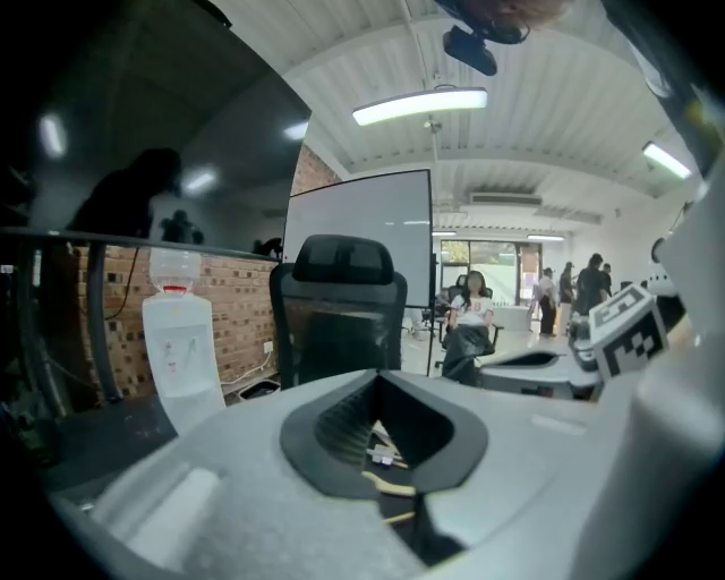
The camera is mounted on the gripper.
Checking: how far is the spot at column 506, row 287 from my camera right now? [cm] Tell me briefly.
That's 416.6 cm.
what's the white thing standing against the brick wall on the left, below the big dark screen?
It's a water dispenser.
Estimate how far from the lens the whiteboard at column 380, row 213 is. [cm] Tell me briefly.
Somewhere near 100.4 cm.
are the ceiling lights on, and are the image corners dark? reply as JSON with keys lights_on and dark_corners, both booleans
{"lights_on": true, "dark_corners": true}
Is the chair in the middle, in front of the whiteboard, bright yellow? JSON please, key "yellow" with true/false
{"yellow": false}
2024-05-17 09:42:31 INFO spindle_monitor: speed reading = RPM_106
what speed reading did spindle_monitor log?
RPM_106
